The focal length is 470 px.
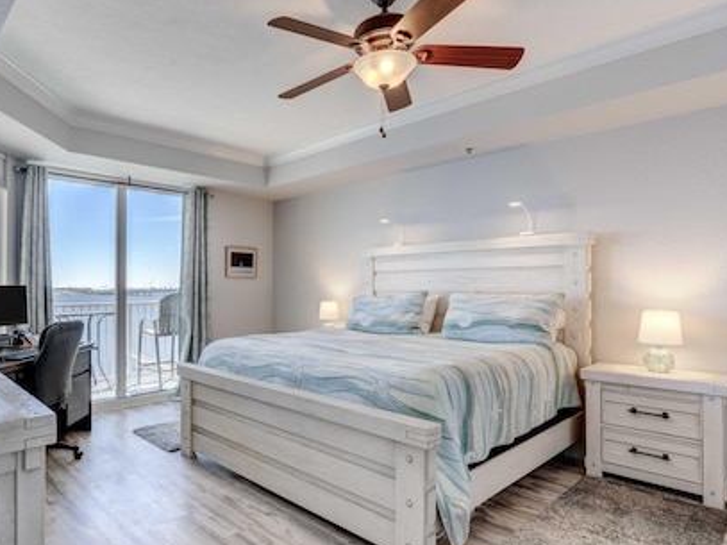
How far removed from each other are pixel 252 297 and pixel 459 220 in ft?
9.11

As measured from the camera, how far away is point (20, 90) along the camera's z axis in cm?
305

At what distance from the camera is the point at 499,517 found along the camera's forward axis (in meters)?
2.56

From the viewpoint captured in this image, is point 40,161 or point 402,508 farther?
point 40,161

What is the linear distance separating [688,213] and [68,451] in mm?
4550

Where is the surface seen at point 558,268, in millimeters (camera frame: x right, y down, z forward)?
(1414, -18, 3643)

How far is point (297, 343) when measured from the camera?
3.13 m

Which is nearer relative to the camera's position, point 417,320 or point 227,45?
point 227,45

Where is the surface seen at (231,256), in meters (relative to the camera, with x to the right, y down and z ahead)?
(-1.60, -0.18, 5.46)

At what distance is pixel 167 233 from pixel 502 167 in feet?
11.5

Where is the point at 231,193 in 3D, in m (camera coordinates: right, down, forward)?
(-1.58, -0.91, 5.42)

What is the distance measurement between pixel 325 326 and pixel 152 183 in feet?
7.74

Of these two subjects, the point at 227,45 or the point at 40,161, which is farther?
the point at 40,161

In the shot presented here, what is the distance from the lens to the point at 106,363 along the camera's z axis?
474 centimetres

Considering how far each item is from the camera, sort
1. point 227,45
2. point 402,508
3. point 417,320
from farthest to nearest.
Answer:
point 417,320 > point 227,45 > point 402,508

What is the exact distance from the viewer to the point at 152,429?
3.77 m

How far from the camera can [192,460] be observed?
3.12m

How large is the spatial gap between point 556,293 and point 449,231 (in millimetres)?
1125

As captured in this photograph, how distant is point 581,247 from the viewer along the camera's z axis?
3.50 metres

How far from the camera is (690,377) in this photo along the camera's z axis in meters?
2.91

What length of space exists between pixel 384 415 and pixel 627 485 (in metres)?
1.92

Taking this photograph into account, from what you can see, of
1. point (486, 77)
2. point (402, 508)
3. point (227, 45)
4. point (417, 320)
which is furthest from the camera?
point (417, 320)

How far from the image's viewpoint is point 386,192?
4.81 metres
